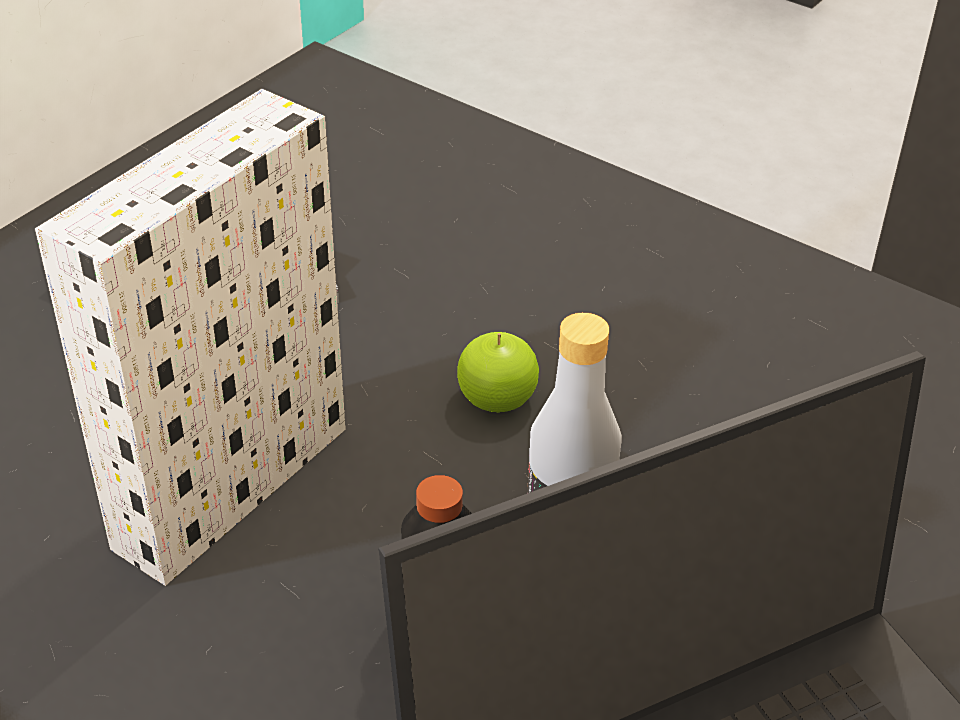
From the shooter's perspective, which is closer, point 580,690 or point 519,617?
point 519,617

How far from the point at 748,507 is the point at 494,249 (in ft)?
1.683

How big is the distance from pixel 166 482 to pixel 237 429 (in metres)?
0.069

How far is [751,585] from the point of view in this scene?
0.927 metres

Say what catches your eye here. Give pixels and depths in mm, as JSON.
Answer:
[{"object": "box", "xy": [202, 327], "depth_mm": 949}]

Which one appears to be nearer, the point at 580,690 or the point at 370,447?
the point at 580,690

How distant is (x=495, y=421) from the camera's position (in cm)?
116.8

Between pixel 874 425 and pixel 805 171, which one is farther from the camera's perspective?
pixel 805 171

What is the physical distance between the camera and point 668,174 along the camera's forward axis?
3.066 m

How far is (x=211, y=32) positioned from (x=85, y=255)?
72.3 centimetres

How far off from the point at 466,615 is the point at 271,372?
0.964 feet

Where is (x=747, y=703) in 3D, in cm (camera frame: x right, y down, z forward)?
(17.5, 22.5, 95.8)

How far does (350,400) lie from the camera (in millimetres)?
1184

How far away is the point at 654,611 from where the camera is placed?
89.5cm

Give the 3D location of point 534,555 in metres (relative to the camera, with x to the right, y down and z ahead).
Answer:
(0.030, 0.109, 0.817)

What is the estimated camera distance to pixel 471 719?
2.845 ft

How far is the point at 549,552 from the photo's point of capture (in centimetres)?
82.1

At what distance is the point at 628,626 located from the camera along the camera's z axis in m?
0.890
